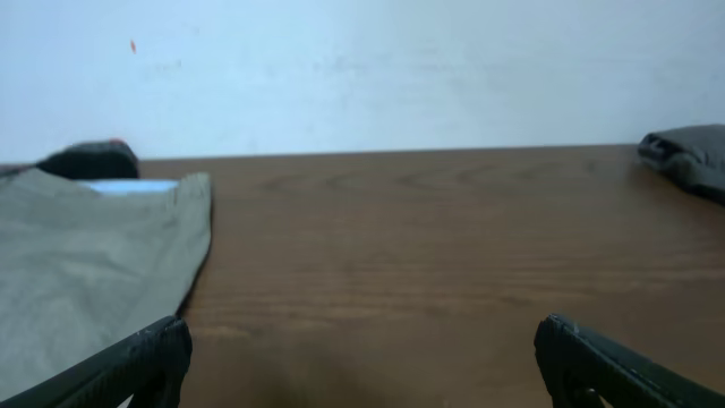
Operator: Report the distance the grey cloth near (102, 253) lies ahead of the fingertips along the gripper's heading.
Robot: approximately 8.5 inches
Operator: Estimate the left/right move needed to align the gripper with the grey cloth near (102, 253).
Robot: 9.8 inches left
